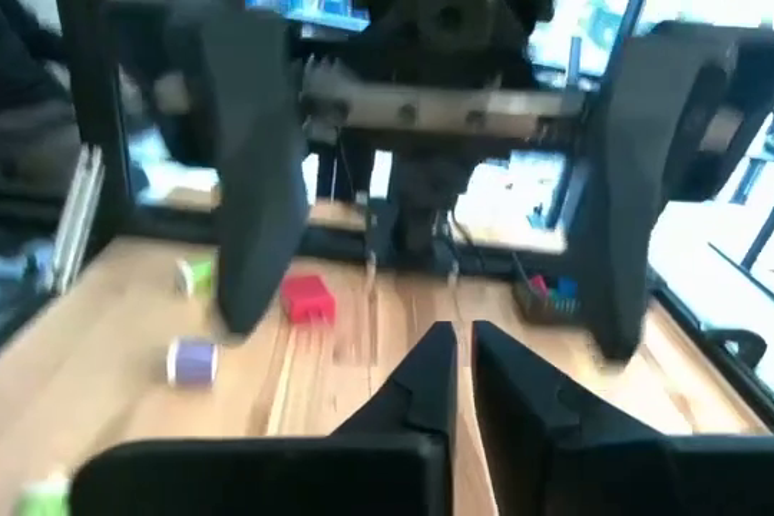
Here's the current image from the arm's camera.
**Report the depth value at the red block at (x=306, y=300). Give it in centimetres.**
Around 48.1 cm.

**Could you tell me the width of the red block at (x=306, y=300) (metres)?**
Best guess: 0.054 m.

